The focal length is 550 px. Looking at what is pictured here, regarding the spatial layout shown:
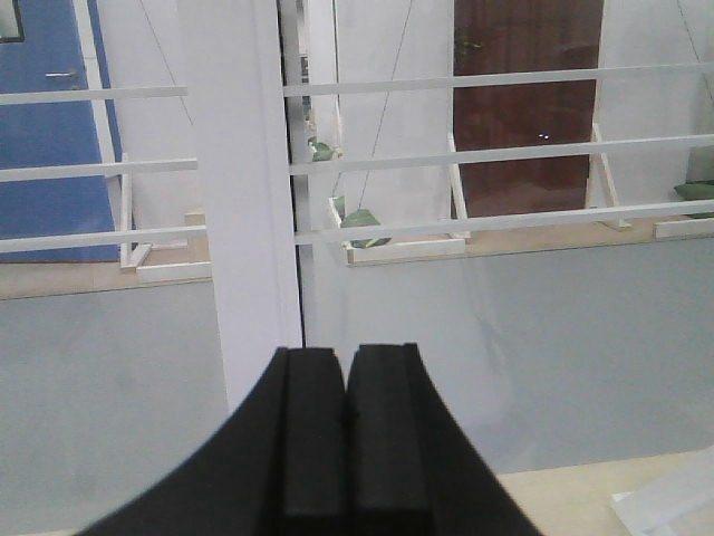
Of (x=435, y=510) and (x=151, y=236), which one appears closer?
(x=435, y=510)

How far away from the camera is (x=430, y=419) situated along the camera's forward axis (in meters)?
0.090

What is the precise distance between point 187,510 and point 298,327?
0.438 metres

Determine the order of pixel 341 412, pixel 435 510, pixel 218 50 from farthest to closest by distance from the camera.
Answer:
pixel 218 50 > pixel 341 412 > pixel 435 510

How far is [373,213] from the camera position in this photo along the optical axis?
0.547m

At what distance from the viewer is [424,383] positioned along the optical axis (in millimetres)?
103

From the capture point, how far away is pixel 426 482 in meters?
0.076

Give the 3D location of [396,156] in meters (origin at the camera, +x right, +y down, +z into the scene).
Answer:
(0.048, -0.087, 0.540)

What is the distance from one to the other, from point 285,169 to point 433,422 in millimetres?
395

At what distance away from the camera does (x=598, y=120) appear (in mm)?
546

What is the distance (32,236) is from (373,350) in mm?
540

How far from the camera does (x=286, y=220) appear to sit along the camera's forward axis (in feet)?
1.576

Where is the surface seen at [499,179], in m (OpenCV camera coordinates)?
(0.150, -0.066, 0.547)

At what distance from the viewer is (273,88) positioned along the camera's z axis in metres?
0.449

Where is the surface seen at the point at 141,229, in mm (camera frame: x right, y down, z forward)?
(-203, -16, 545)

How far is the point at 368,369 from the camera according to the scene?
3.94 inches

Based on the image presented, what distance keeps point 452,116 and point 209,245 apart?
256mm

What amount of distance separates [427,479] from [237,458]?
28 mm

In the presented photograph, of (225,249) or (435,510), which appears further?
(225,249)

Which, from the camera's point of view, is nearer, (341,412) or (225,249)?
(341,412)

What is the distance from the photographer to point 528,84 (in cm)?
51.7

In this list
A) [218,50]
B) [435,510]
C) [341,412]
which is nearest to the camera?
[435,510]
